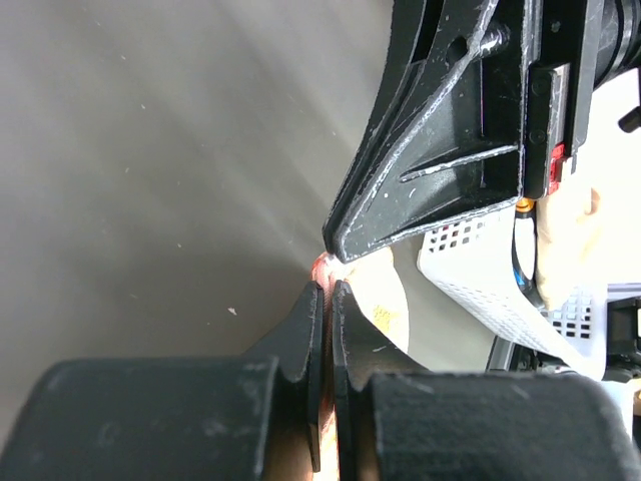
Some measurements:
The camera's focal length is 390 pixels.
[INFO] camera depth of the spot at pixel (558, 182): 0.159 m.
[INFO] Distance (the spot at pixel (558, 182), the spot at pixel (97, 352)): 0.225 m.
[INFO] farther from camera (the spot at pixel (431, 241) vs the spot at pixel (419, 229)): The spot at pixel (431, 241).
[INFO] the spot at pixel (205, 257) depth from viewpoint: 0.236 m.
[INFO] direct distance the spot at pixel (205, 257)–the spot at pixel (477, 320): 0.339 m.
